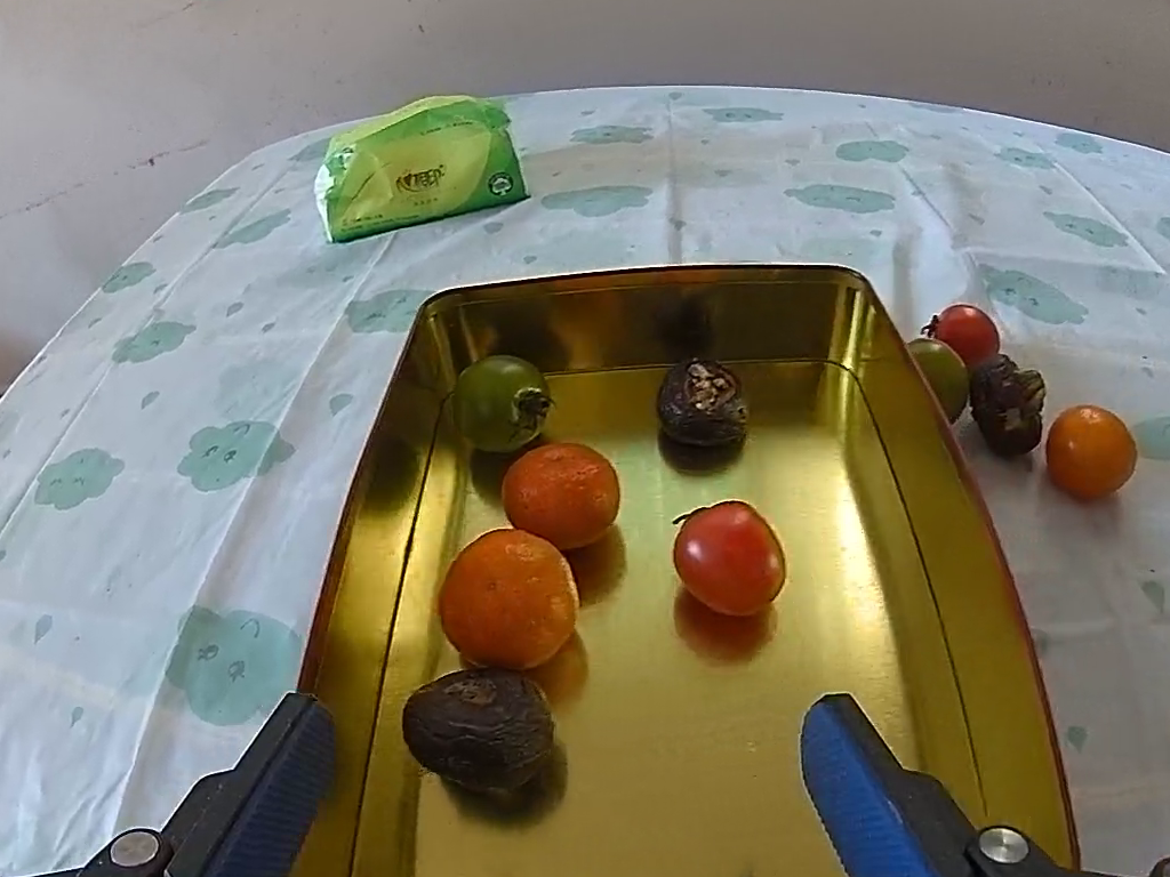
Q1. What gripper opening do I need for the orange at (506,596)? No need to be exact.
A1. 0.04 m

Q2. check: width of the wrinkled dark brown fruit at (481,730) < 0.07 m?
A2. yes

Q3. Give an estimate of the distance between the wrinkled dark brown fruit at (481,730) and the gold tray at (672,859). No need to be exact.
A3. 0.06 m

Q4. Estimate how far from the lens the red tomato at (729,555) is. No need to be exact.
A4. 0.20 m

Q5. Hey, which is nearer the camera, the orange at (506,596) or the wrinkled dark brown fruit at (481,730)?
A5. the wrinkled dark brown fruit

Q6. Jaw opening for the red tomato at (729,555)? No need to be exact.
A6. 0.03 m

